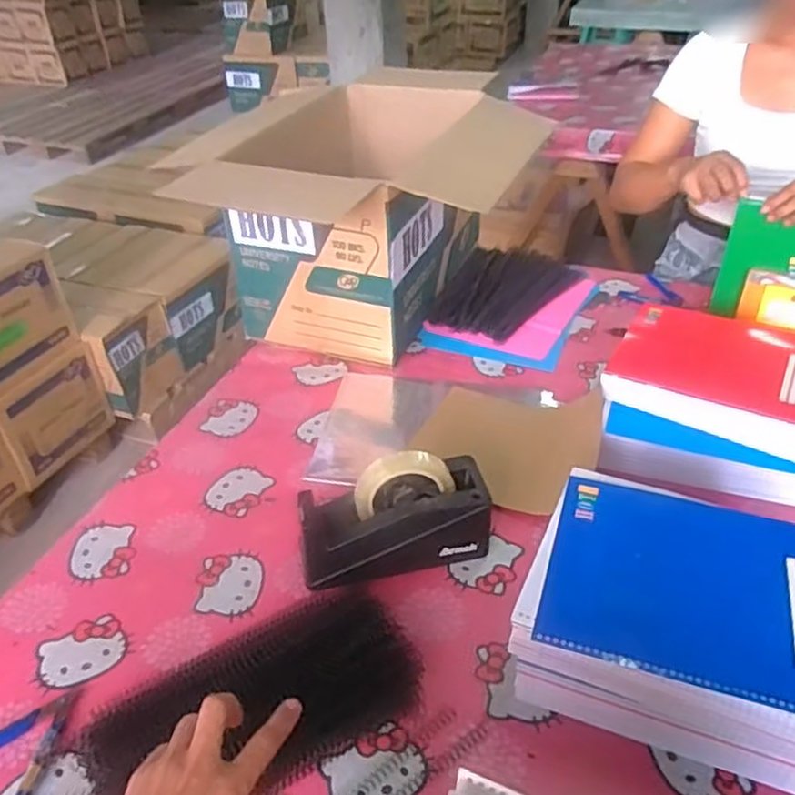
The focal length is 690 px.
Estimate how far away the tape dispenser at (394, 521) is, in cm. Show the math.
Edges: (302, 535), (490, 496)
Physical size ≈ 20.5 cm
Size in pixels = sqrt((490 - 302)^2 + (535 - 496)^2) = 192 px
Distance = focal length * physical size / size in pixels = 690 * 20.5 / 192 = 73.7 cm
